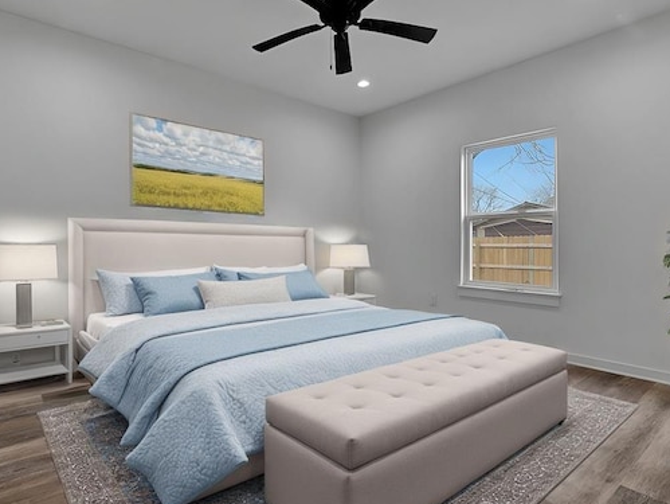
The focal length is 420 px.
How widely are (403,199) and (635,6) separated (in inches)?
106

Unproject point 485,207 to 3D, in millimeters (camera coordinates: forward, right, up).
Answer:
(4703, 1597, 480)

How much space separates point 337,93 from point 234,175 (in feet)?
5.23

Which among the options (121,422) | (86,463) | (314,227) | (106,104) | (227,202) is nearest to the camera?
(86,463)

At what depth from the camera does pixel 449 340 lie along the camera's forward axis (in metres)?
2.66

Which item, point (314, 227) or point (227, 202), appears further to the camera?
point (314, 227)

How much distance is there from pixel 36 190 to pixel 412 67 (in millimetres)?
3623

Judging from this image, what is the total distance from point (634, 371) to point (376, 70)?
11.5 feet

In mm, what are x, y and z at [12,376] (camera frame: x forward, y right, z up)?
(2943, -2376, -920)

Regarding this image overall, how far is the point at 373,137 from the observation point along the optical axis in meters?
5.65

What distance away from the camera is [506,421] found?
6.85 ft

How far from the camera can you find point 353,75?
4.46 m

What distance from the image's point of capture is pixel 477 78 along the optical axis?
4.59m

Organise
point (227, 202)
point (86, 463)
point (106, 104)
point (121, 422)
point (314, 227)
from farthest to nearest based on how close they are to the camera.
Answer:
point (314, 227) > point (227, 202) > point (106, 104) > point (121, 422) > point (86, 463)

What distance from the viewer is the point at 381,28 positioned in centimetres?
267

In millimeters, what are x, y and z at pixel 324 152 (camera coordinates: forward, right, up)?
(5380, -152, 1268)

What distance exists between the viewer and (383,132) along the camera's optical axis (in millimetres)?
5531

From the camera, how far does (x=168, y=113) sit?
13.0ft

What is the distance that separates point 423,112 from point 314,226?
6.13 ft

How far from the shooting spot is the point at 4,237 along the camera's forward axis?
312 cm

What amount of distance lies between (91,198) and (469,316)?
392 centimetres

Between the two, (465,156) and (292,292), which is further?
(465,156)

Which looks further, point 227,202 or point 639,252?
point 227,202
